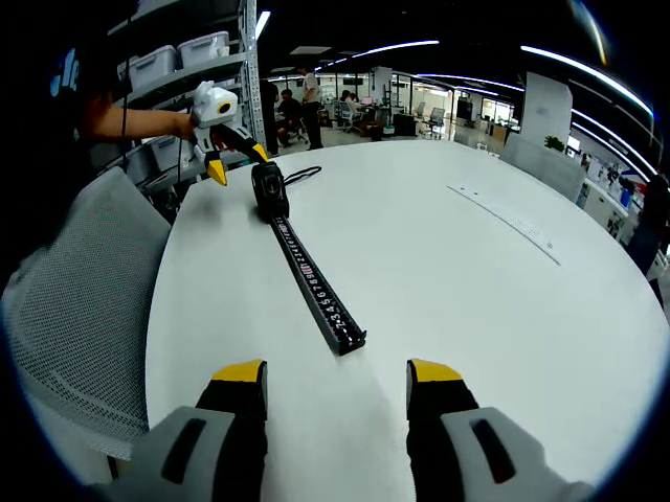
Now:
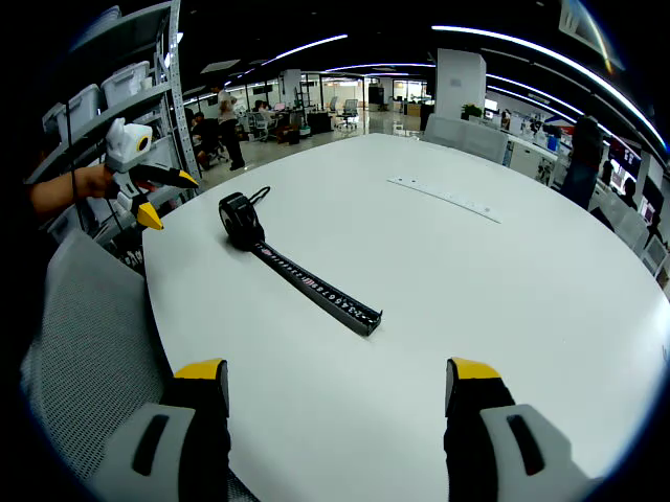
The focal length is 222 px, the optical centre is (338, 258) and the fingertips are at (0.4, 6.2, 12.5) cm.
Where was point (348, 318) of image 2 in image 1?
[325, 326]
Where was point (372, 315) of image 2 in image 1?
[354, 332]
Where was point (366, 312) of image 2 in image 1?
[350, 325]
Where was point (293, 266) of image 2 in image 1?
[300, 248]
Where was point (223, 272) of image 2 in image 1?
[235, 238]
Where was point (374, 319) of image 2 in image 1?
[355, 338]
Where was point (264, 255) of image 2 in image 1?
[279, 231]
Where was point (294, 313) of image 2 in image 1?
[280, 301]
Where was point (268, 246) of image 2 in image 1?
[288, 223]
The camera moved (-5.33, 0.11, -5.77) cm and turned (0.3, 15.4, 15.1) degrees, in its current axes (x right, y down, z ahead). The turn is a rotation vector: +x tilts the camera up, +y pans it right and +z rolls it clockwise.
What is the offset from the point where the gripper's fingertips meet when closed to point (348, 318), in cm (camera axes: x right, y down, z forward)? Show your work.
Match in image 1: (325, 326)
Lens distortion: small
Corrected for the turn = (325, 326) rotated by (-0.3, -15.4, -15.1) degrees = (283, 339)
Shift in x = 283 - 348 = -65 px
Pixels from centre = 283 - 338 = -55 px
Depth = (focal length * move right - pixels from centre * move ahead) / shift = (222 * (-5.33) - (-55) * (-5.77)) / (-65) = (-1183.26 - 317.35) / (-65) = -1500.61 / (-65) = 23.1 cm
Right of the camera ≈ 1.0 cm
Down from the camera ≈ 6.4 cm
Offset = (right, down, depth) - fingertips = (1.0, 6.4, 23.1) - (0.4, 6.2, 12.5) = (0.6, 0.2, 10.6) cm
Between the fingers? no
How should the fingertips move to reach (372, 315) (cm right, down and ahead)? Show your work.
Match in image 1: (354, 332)
Lens distortion: small
Corrected for the turn = (354, 332) rotated by (-0.3, -15.4, -15.1) degrees = (314, 335)
Shift in x = 314 - 372 = -58 px
Pixels from centre = 314 - 338 = -24 px
Depth = (focal length * move right - pixels from centre * move ahead) / shift = (222 * (-5.33) - (-24) * (-5.77)) / (-58) = (-1183.26 - 138.48) / (-58) = -1321.74 / (-58) = 22.8 cm
Right of the camera = (x - centre x) * depth / focal length = (372 - 338) * 22.8 / 222 = 3.5 cm
Down from the camera = (y - centre y) * depth / focal length = (315 - 258) * 22.8 / 222 = 5.9 cm
Offset = (right, down, depth) - fingertips = (3.5, 5.9, 22.8) - (0.4, 6.2, 12.5) = (3.1, -0.3, 10.3) cm
Between the fingers? no
